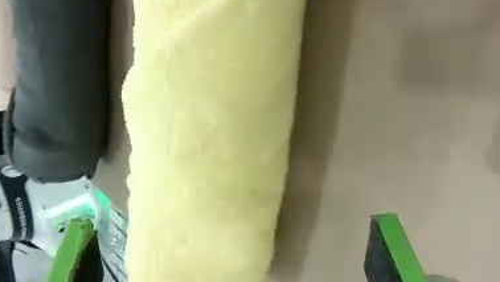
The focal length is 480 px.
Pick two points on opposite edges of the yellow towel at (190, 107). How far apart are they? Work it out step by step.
True size ≈ 7.4 cm
Opposite edges: (124, 104), (293, 112)
Apparent size = sqrt((293 - 124)^2 + (112 - 104)^2) = 169 px
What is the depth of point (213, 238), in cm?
21.5
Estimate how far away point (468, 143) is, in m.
0.175
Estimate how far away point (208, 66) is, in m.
0.181
